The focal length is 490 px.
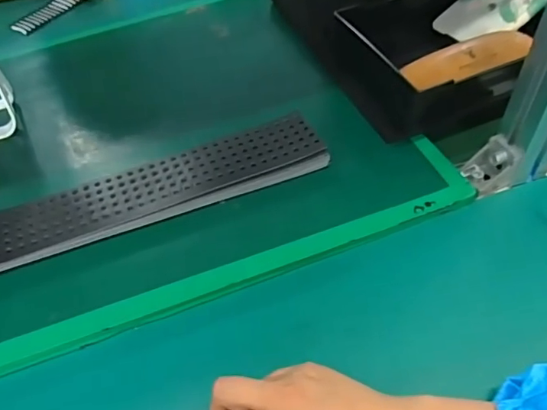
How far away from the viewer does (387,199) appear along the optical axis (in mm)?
468

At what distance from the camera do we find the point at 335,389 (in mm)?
318

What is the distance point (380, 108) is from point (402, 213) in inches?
4.56

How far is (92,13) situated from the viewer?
30.00 inches

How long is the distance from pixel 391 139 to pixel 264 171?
0.436 feet

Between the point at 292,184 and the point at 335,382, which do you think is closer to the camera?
the point at 335,382

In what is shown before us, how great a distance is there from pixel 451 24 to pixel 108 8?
0.510 metres

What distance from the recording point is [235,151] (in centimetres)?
49.3

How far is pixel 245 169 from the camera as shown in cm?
47.9

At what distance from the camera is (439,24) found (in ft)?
1.884

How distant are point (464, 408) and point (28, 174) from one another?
0.531 meters

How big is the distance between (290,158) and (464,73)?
0.590ft

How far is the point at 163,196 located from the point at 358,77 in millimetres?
236

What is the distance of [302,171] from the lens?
48.2cm

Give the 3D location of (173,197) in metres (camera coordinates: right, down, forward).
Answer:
(-0.095, -0.007, 0.460)

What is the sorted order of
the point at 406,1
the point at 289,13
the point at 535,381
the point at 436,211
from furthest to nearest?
the point at 289,13
the point at 406,1
the point at 436,211
the point at 535,381

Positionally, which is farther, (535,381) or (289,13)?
(289,13)

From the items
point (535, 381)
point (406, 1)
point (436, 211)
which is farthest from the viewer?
point (406, 1)

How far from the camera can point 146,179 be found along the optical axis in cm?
47.9

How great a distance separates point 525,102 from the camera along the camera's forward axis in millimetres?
438

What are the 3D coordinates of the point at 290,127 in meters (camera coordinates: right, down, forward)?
(0.017, -0.079, 0.509)

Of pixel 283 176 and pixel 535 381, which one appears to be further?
pixel 283 176

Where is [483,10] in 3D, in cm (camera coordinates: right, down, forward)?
(22.9, -21.2, 56.2)
